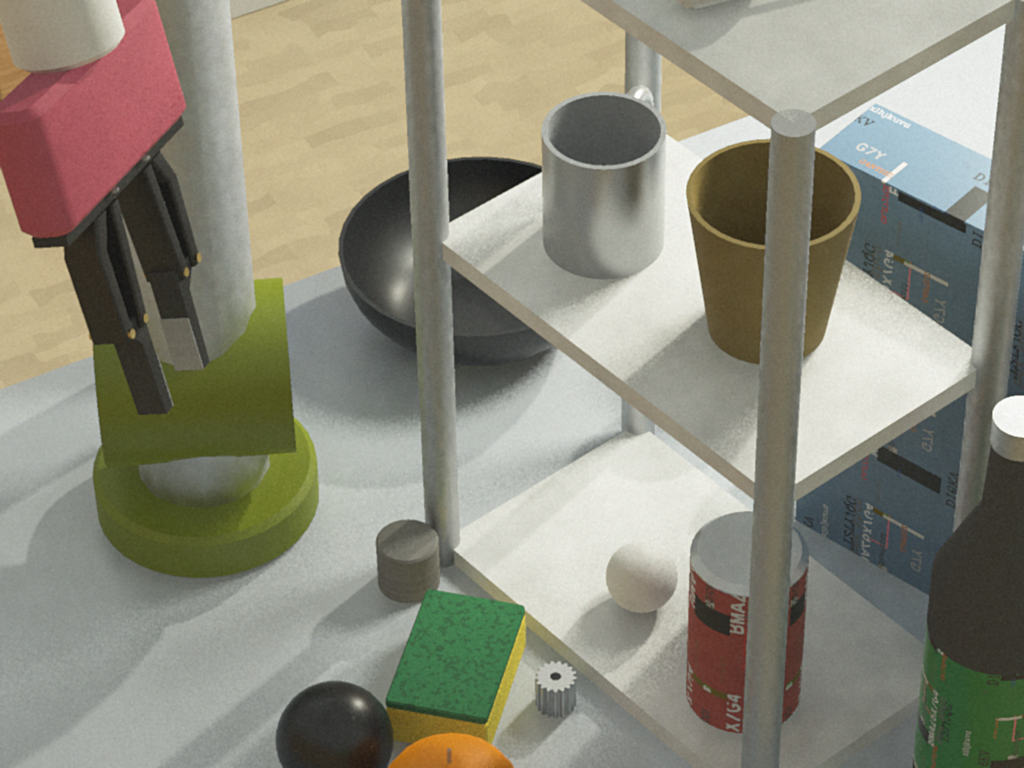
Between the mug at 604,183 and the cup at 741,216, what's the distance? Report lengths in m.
0.08 meters
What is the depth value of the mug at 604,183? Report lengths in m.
Approximately 1.82 meters.
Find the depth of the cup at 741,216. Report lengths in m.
Roughly 1.82 meters from the viewpoint.
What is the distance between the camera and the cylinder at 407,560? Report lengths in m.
The cylinder at 407,560 sits about 2.01 meters away.
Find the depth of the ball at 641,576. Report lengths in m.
Its depth is about 1.98 meters.
